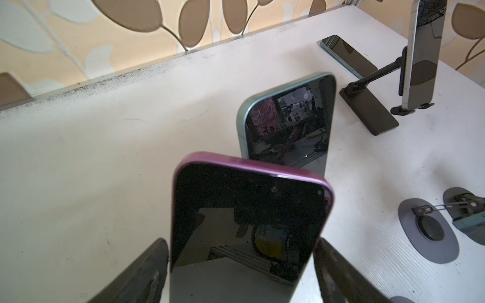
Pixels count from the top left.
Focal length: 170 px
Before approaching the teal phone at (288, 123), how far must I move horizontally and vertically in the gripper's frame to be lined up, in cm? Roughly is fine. right by 3 cm, up by 6 cm
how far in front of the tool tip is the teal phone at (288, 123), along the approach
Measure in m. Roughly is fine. approx. 0.03 m
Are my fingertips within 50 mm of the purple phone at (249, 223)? yes
